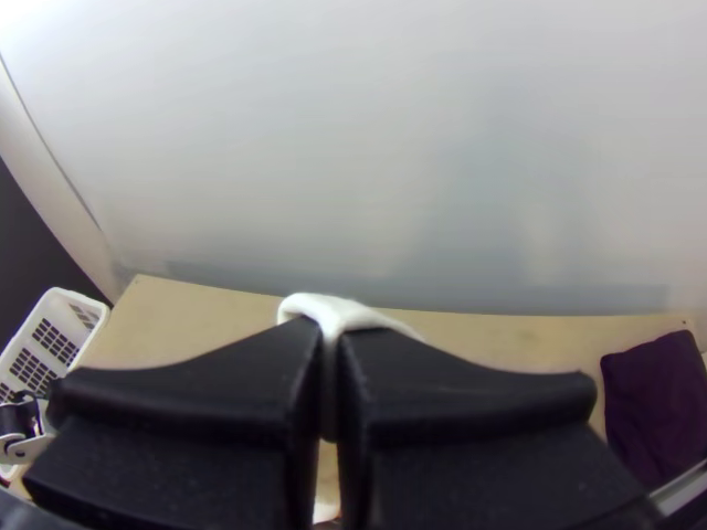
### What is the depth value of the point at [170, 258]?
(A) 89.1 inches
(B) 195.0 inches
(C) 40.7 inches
C

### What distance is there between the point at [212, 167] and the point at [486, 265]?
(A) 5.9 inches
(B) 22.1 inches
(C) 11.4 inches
B

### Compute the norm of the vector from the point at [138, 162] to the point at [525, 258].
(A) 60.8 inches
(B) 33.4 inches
B

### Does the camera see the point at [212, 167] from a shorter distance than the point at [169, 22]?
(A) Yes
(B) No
B

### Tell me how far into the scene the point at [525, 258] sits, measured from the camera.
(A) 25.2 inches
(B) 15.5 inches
A

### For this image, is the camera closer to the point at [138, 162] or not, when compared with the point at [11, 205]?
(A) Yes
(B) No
A

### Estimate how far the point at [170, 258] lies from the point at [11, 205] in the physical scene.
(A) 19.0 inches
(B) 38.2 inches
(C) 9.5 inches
B

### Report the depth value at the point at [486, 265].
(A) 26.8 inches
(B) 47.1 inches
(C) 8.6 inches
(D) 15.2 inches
A

